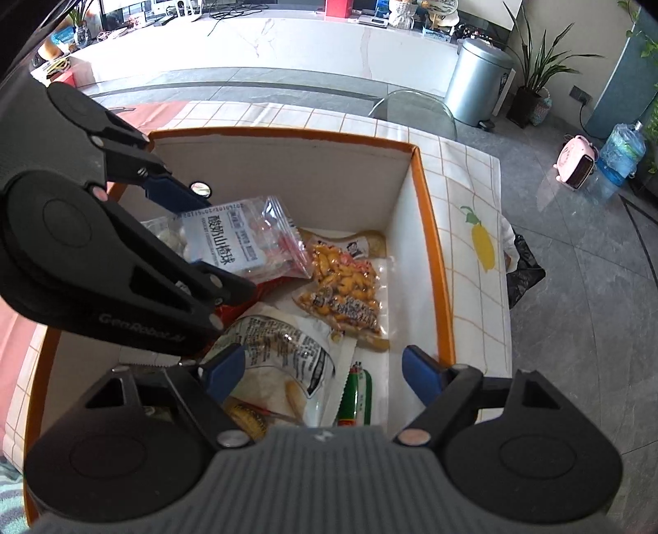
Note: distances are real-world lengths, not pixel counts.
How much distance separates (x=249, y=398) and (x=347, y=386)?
0.069 meters

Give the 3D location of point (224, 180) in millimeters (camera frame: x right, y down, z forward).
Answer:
(-87, -83, 247)

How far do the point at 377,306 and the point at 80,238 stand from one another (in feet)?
0.738

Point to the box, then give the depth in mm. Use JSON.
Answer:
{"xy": [428, 214], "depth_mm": 183}

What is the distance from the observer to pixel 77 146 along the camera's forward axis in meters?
0.093

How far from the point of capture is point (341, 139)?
210 mm

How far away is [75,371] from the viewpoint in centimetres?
13.8

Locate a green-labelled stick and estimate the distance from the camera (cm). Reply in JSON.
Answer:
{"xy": [356, 394], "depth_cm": 20.8}

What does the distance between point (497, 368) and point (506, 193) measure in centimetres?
97.8

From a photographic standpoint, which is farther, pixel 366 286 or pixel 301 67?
pixel 301 67

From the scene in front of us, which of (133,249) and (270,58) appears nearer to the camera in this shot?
(133,249)

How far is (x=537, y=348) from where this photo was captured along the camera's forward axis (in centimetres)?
69.3

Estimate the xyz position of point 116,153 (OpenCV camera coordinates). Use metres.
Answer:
(-0.100, -0.060, 0.115)

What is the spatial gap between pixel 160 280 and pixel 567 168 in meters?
1.602

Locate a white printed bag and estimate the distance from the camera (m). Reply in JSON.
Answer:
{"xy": [280, 349], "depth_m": 0.180}

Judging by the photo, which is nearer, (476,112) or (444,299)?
(444,299)

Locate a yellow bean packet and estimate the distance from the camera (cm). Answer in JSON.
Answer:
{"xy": [346, 288], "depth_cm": 24.5}

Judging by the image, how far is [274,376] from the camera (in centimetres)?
18.4

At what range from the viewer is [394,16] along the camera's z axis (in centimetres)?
109.2

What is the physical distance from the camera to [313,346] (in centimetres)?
18.0

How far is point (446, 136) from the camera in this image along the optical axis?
0.728 metres
